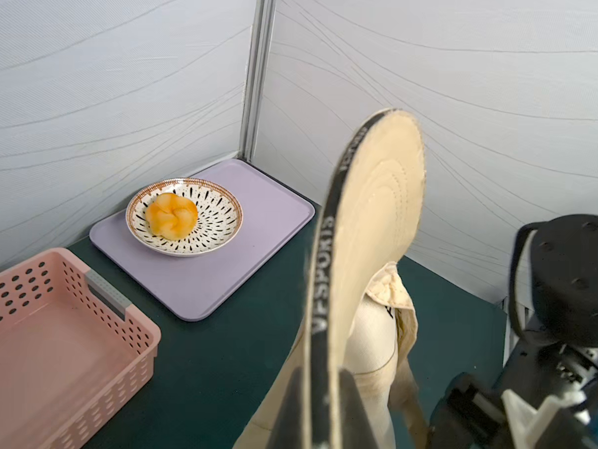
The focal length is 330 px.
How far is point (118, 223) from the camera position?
635 millimetres

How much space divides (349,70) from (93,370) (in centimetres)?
64.8

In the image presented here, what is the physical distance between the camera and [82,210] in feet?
2.001

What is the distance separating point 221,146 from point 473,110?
1.913ft

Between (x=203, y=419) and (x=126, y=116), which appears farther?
(x=126, y=116)

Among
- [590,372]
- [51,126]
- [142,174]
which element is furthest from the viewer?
[142,174]

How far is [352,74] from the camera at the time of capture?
686mm

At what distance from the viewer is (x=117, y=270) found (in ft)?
1.885

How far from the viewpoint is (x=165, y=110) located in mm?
648

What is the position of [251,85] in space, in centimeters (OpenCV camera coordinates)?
(-11.6, -32.1, 81.0)

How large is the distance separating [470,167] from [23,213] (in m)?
0.766

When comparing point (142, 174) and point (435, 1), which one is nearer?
point (435, 1)

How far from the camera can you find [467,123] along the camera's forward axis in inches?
23.78

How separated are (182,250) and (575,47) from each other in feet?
2.356

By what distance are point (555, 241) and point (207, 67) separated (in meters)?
0.666

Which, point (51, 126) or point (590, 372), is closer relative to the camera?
point (590, 372)

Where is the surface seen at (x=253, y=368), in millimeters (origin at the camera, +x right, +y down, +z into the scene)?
(-64, 193, 506)

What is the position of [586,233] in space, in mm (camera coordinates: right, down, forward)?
(186, 6, 202)

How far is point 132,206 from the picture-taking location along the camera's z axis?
2.073 feet

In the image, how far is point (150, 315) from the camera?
1.745 feet

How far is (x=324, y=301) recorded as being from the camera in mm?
76

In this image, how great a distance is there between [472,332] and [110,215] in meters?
0.728

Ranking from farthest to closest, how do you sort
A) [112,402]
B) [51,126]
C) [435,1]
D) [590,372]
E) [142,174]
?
1. [142,174]
2. [435,1]
3. [51,126]
4. [112,402]
5. [590,372]
